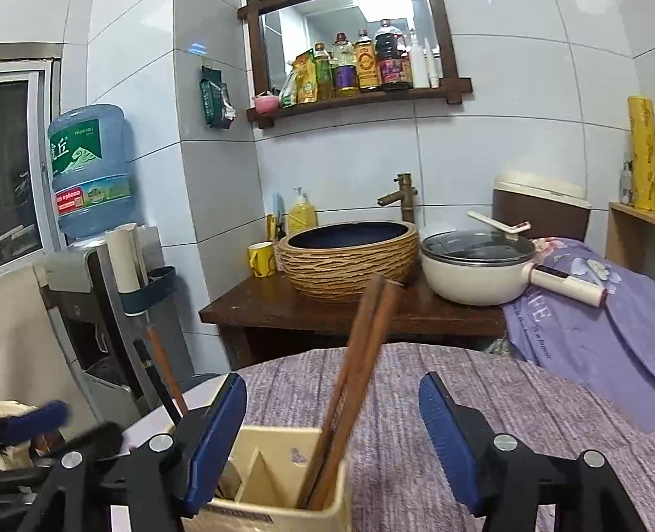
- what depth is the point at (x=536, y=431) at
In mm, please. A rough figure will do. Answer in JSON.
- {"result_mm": 312}
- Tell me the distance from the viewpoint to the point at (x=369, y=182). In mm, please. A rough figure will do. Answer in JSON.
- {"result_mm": 1086}
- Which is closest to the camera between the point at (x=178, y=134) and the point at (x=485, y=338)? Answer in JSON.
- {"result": "point at (x=485, y=338)"}
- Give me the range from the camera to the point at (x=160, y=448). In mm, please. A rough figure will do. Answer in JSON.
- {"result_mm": 69}
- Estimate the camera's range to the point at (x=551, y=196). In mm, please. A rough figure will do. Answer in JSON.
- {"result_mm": 700}
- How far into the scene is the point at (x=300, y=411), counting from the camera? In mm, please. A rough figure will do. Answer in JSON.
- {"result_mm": 435}
